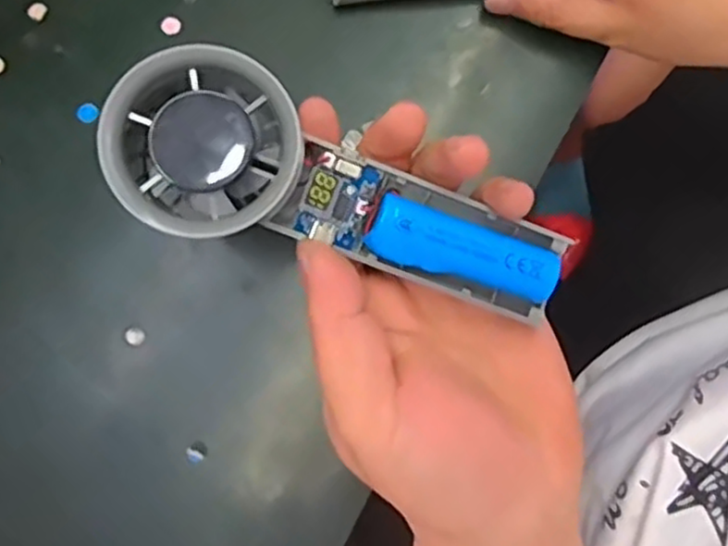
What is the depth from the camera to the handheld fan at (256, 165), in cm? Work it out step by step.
Edge pixels: (108, 93), (544, 309)
Actual span across the line of sight ≈ 15.8 cm
Span in the image = √((544 - 108)² + (309 - 93)²) = 487 px
Focal length ≈ 720 px
Distance = focal length × actual span / span in the image = 720 × 15.8 / 487 = 23.4 cm
